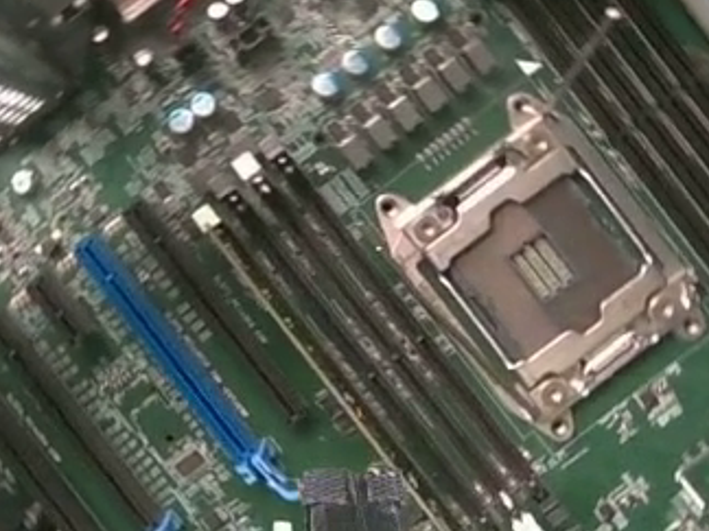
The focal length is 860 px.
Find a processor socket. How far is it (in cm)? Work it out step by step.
Pixel: (532, 250)
Edge pixels: (468, 168), (620, 368)
Size in pixels = sqrt((620 - 468)**2 + (368 - 168)**2) = 251 px
Real size ~ 8.4 cm
Distance from the camera = focal length * real size / size in pixels = 860 * 8.4 / 251 = 28.8 cm
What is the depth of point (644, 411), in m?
0.293
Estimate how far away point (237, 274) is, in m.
0.294
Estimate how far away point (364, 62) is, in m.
0.286
